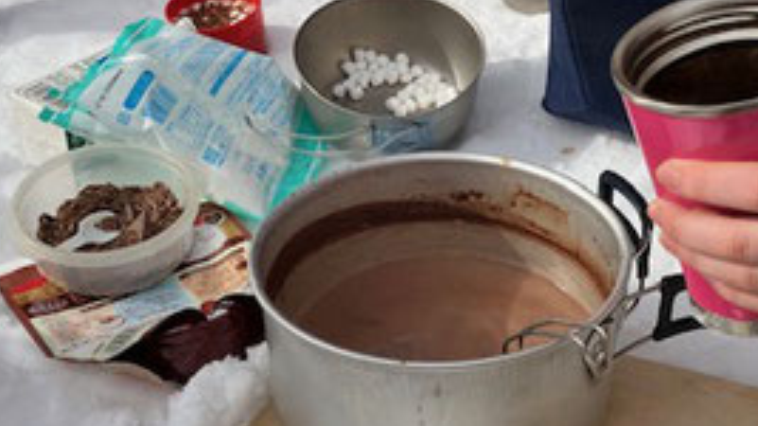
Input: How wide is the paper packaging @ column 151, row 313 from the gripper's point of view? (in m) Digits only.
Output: 0.119
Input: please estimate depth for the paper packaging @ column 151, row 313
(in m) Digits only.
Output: 0.848
